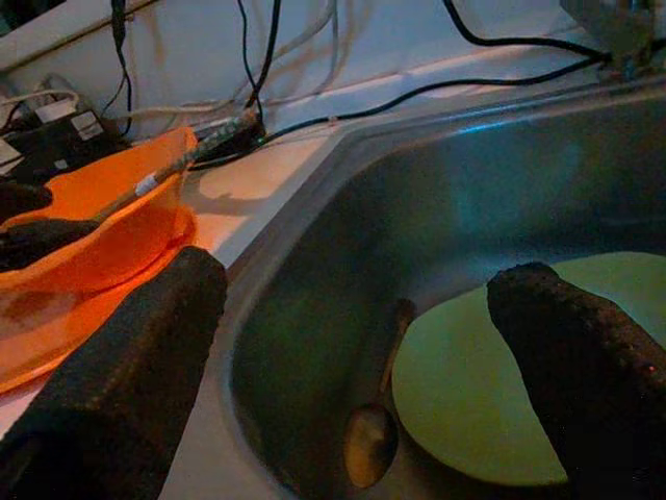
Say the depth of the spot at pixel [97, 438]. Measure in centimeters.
About 5.3 centimeters.
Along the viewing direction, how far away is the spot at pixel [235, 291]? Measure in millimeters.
About 259 millimeters.
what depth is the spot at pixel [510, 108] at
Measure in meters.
About 0.372 meters.
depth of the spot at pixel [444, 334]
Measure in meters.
About 0.374 meters.
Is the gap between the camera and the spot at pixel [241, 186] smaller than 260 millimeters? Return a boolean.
False
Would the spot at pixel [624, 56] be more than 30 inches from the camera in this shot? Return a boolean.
False
